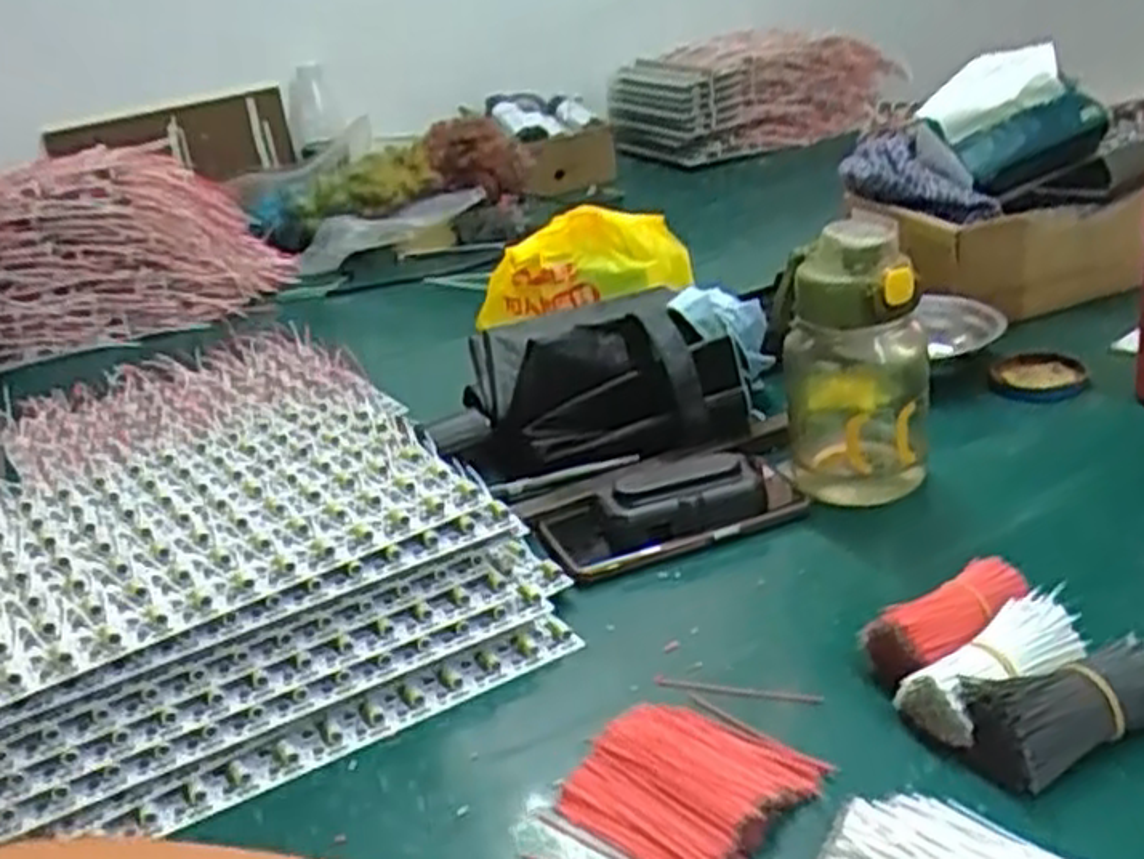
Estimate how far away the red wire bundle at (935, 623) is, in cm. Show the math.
Endpoints: (870, 665), (1021, 571)
Actual size ≈ 8.8 cm
Size in the image = √((1021 - 870)² + (665 - 571)²) = 178 px
Focal length ≈ 1090 px
Distance = focal length · actual size / size in the image = 1090 · 8.8 / 178 = 53.9 cm
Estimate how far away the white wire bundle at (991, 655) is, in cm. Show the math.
Endpoints: (895, 709), (1063, 584)
Actual size ≈ 9.7 cm
Size in the image = √((1063 - 895)² + (709 - 584)²) = 209 px
Distance = focal length · actual size / size in the image = 1090 · 9.7 / 209 = 50.6 cm
